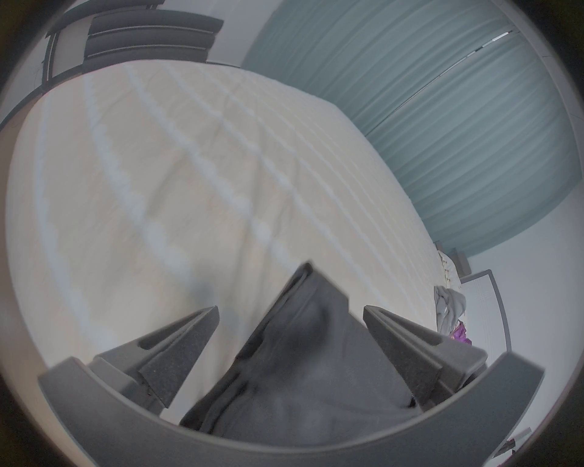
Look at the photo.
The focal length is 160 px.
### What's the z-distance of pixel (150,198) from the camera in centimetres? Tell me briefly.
The depth is 9.8 centimetres.

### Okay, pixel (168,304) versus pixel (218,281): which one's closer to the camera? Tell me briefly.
Pixel (168,304), I think.

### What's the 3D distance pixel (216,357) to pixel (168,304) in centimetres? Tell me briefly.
~4.9 centimetres

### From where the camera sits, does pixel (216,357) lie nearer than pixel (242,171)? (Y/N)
Y

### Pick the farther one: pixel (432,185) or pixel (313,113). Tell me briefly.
Pixel (432,185) is further away.

